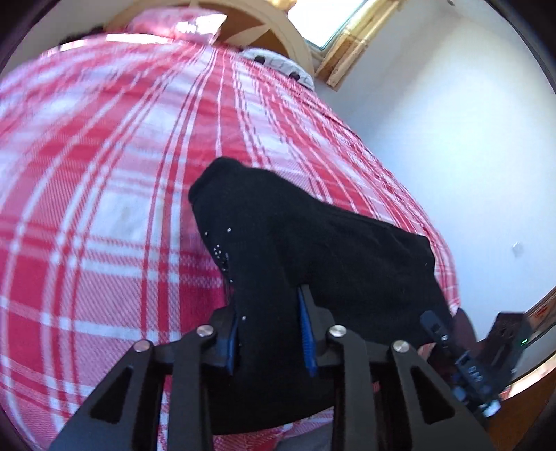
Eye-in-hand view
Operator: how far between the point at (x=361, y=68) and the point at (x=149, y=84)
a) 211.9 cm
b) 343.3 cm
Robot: a)
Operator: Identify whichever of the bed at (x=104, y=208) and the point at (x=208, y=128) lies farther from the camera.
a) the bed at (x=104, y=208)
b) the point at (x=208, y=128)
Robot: b)
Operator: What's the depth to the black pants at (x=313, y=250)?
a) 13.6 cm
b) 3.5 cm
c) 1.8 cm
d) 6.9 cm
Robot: a)
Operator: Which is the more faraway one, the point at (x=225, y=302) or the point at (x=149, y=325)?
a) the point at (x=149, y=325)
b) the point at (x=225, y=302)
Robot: b)
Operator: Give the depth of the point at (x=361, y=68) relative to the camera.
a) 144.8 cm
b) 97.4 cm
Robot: a)
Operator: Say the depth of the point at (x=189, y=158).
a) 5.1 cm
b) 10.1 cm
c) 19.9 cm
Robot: c)
